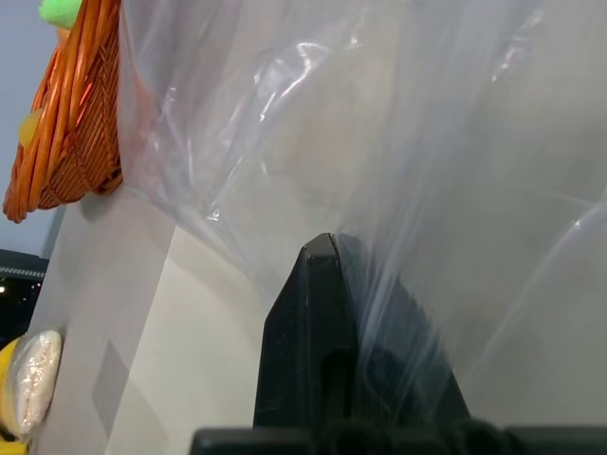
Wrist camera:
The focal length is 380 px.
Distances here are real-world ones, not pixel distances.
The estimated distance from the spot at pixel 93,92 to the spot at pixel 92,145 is 42 mm.
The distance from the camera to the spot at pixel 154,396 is 200 mm.
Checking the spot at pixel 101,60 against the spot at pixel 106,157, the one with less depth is the spot at pixel 101,60.
